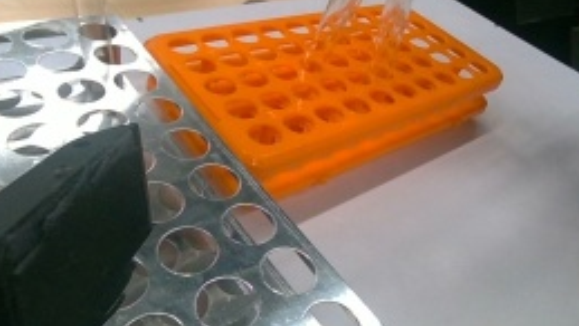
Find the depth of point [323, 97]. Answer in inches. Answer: 11.3 in
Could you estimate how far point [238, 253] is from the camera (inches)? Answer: 6.5 in
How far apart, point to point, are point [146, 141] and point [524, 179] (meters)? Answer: 0.277 m
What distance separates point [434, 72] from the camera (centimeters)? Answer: 34.1 cm
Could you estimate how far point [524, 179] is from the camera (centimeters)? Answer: 34.8 cm
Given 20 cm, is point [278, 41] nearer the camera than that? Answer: no
